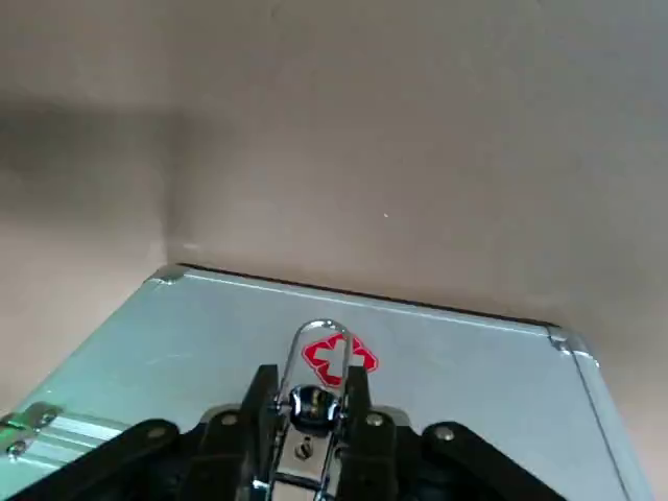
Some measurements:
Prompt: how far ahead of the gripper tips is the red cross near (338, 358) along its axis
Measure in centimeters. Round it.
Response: About 3cm.

